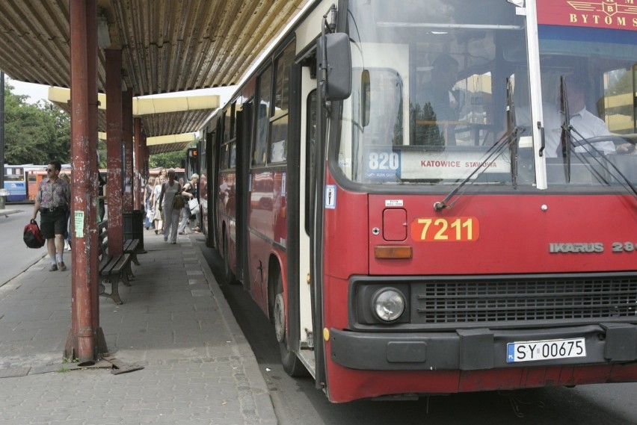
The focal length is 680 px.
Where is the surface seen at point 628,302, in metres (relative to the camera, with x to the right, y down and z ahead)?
(1.95, 0.56, 4.30)

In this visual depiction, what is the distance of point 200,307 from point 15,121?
62.8 m

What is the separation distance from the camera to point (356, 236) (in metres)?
4.02

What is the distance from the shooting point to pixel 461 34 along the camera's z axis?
4.26 meters

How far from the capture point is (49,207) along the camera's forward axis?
12.1 m

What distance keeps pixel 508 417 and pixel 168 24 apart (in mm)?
7526

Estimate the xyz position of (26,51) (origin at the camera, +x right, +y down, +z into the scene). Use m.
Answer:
(-4.78, -2.63, 11.19)

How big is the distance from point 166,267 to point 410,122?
9.50 m

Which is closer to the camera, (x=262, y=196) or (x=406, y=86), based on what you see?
(x=406, y=86)

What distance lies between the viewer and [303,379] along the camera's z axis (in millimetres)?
6332

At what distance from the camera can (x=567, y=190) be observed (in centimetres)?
421

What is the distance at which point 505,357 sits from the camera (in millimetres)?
4027

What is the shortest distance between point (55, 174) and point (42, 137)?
59019 mm

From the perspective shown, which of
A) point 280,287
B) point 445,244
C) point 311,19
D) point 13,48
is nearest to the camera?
point 445,244

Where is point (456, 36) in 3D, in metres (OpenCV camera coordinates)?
(0.86, -1.09, 4.25)

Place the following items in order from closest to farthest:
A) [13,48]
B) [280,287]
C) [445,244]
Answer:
1. [445,244]
2. [280,287]
3. [13,48]

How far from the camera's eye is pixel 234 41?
11.1 m

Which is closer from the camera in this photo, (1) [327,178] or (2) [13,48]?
(1) [327,178]

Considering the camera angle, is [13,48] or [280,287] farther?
[13,48]

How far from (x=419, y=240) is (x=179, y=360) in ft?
11.0

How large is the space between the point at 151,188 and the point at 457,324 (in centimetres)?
2220

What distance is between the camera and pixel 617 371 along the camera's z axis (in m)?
4.32

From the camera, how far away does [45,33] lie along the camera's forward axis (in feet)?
33.0
